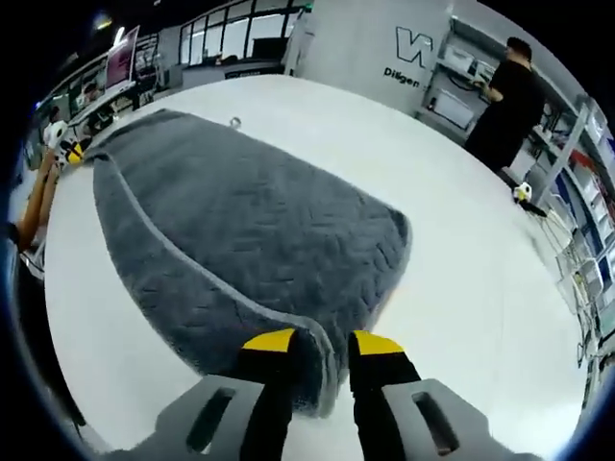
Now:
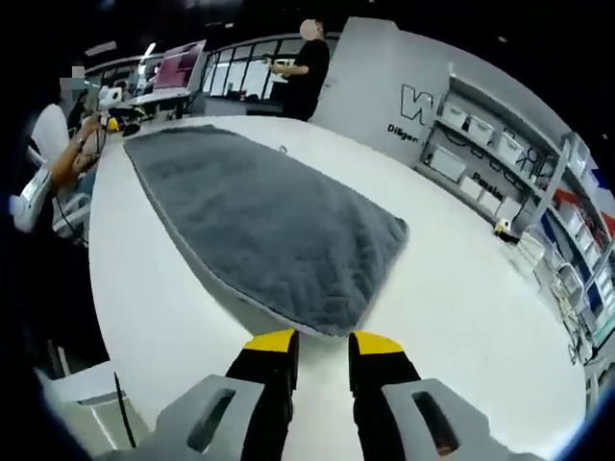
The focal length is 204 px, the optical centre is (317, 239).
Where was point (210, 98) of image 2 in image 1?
[188, 69]
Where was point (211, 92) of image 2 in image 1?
[191, 62]
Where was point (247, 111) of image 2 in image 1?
[226, 75]
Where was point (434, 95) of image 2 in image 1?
[434, 38]
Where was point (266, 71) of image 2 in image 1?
[245, 30]
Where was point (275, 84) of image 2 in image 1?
[256, 40]
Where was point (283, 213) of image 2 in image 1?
[200, 263]
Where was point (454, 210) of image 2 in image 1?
[469, 174]
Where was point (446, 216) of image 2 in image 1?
[462, 187]
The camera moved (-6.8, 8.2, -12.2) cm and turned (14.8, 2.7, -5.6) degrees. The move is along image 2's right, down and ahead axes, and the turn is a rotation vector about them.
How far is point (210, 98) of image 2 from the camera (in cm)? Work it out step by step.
Same point in image 1: (188, 69)
Lens distortion: too large to triangulate
Depth by eye ~ 217.7 cm
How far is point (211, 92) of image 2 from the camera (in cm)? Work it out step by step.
Same point in image 1: (191, 62)
Lens distortion: too large to triangulate
Depth by eye ~ 439.2 cm
